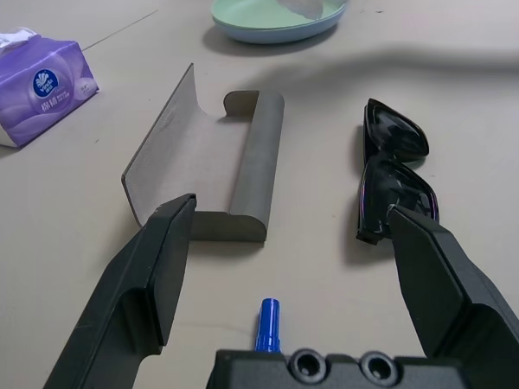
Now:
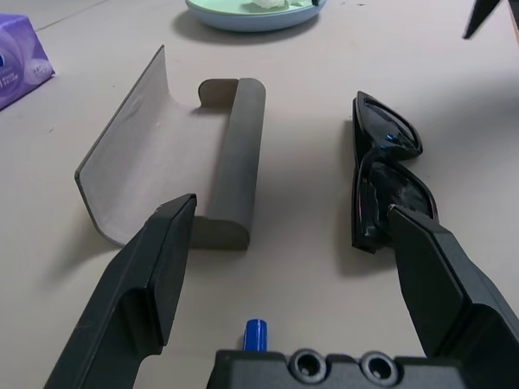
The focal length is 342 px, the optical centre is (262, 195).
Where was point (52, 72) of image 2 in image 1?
[96, 88]
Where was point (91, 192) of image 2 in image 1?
[133, 192]
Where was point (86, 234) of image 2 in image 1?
[129, 228]
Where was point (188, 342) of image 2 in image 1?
[213, 317]
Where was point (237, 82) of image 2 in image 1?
[258, 93]
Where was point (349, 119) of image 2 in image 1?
[361, 124]
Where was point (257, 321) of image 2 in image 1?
[270, 299]
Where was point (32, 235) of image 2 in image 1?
[85, 229]
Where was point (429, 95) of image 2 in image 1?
[440, 99]
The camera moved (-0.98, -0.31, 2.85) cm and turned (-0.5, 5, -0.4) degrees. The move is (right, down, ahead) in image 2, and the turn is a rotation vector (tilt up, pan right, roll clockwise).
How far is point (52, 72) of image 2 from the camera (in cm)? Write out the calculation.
Match in image 1: (96, 88)
Lens distortion: small
Without the rotation = (96, 88) rotated by (0.5, -5, 0.4) degrees = (58, 78)
Parallax in x = 58 - 52 = 6 px, too small to triangulate
Estimated depth ~ 35.7 cm
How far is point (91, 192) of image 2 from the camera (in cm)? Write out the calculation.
Match in image 1: (133, 192)
Lens distortion: small
Without the rotation = (133, 192) rotated by (0.5, -5, 0.4) degrees = (98, 188)
Parallax in x = 98 - 91 = 7 px, too small to triangulate
Estimated depth ~ 17.8 cm
